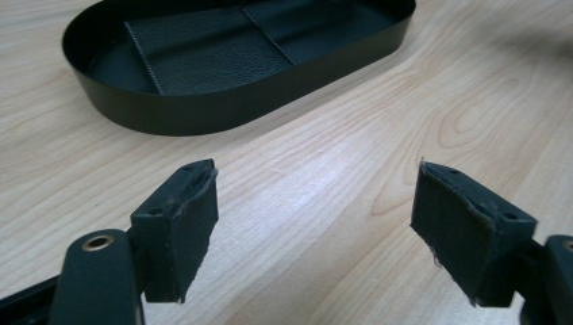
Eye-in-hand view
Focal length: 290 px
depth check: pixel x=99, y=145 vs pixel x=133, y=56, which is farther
Pixel x=133, y=56.
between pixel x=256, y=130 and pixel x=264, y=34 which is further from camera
Pixel x=264, y=34.
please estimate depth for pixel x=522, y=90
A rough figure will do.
237 mm.
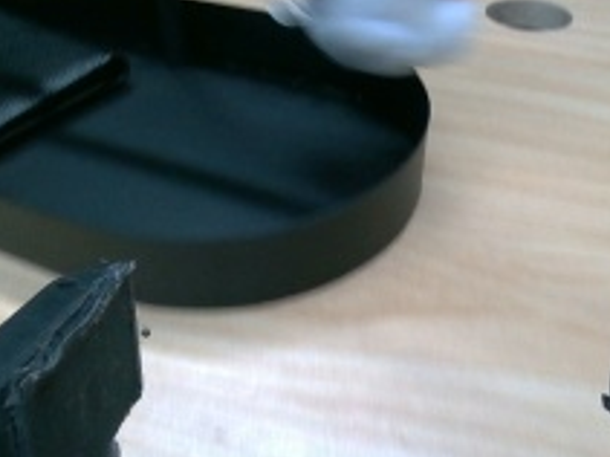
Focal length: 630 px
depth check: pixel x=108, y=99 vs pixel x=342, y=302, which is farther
Pixel x=108, y=99.
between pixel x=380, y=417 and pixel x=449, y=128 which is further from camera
Pixel x=449, y=128.
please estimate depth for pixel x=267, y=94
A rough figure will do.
295 mm.
